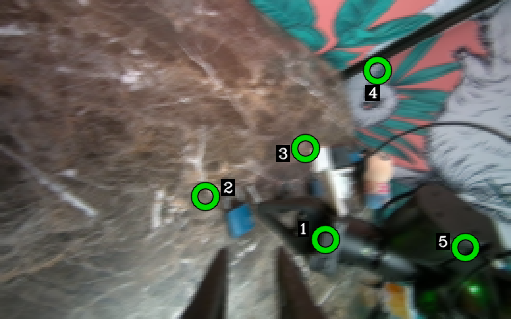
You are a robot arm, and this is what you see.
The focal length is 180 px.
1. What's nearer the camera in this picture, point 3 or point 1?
point 1
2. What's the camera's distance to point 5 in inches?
6.7 inches
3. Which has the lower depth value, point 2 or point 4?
point 2
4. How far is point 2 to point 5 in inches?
10.4 inches
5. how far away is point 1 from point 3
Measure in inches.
9.8 inches
